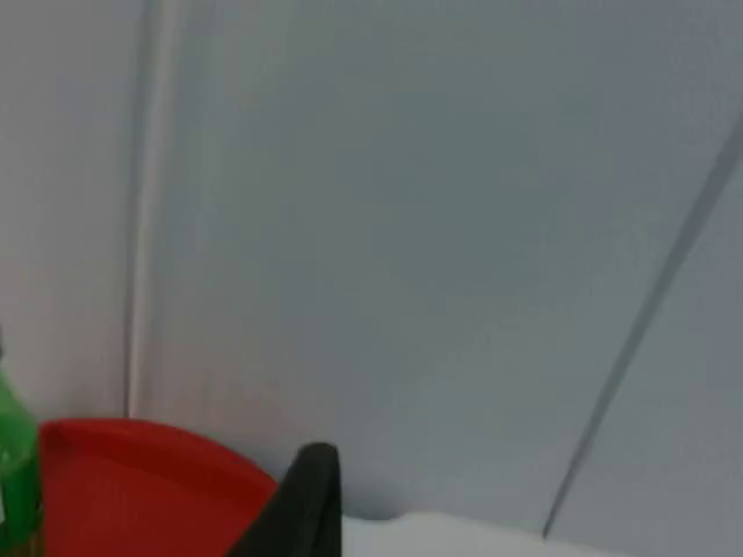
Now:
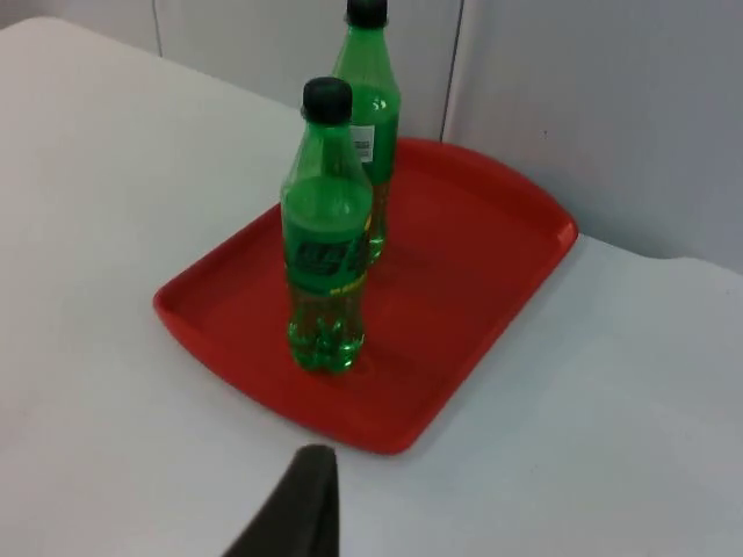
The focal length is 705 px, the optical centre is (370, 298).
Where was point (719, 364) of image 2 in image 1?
out of view
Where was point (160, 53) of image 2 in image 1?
out of view
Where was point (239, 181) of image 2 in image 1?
out of view
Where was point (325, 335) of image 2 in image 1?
out of view
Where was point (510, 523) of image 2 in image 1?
out of view
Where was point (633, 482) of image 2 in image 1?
out of view
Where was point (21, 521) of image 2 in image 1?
out of view
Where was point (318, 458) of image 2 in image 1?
on the gripper
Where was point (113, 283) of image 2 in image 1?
out of view
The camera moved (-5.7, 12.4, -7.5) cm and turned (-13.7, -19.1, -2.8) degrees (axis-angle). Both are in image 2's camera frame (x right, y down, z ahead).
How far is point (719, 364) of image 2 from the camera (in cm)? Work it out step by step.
In image 1: out of view, so can't triangulate
Estimated depth ≈ 60.0 cm
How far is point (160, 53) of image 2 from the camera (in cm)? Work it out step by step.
In image 1: out of view, so can't triangulate
Estimated depth ≈ 91.0 cm
